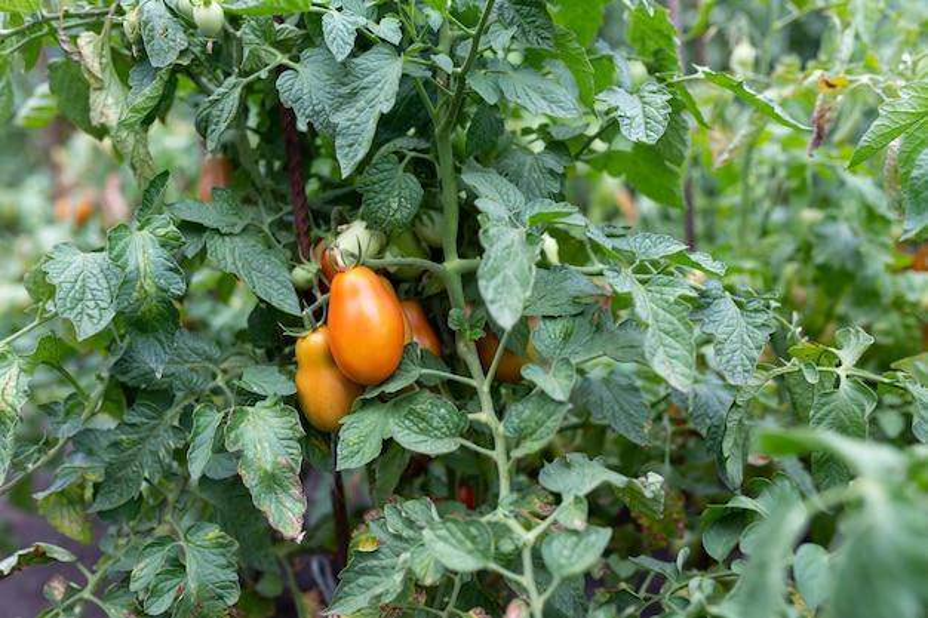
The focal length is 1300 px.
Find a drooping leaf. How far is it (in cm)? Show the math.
Position in the image: (270, 461)
Edge pixels: (257, 403), (291, 538)
Size in pixels = √((291 − 257)² + (538 − 403)²) = 139 px
True size ≈ 8.5 cm
Distance from the camera = focal length × true size / size in pixels = 1300 × 8.5 / 139 = 79.5 cm
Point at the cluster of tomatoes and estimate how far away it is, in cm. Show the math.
Position in the image: (355, 329)
Edge pixels: (331, 430), (377, 233)
Size in pixels = √((377 − 331)² + (430 − 233)²) = 202 px
True size ≈ 12.8 cm
Distance from the camera = focal length × true size / size in pixels = 1300 × 12.8 / 202 = 82.4 cm
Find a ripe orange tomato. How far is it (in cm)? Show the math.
Position in the image: (365, 326)
Edge pixels: (355, 267), (374, 383)
Size in pixels = √((374 − 355)² + (383 − 267)²) = 118 px
True size ≈ 7.3 cm
Distance from the camera = focal length × true size / size in pixels = 1300 × 7.3 / 118 = 80.4 cm
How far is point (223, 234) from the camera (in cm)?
85.1
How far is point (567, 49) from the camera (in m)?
0.821
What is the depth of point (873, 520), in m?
0.553
